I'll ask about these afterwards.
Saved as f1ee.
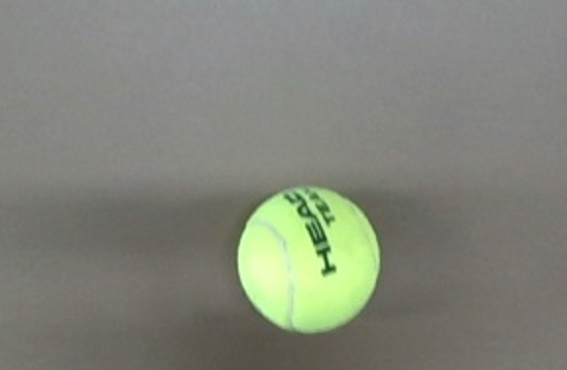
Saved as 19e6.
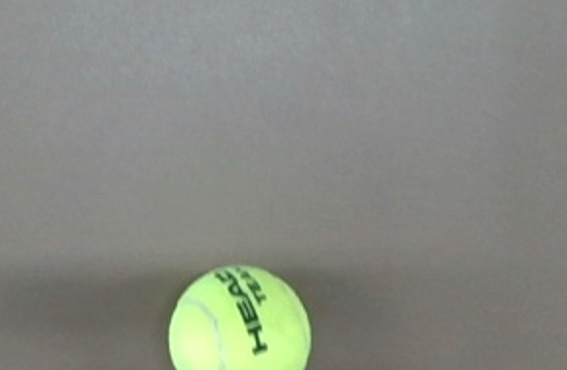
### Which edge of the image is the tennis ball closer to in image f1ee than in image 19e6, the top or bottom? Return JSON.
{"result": "top"}

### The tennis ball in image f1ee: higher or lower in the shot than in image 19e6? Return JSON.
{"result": "higher"}

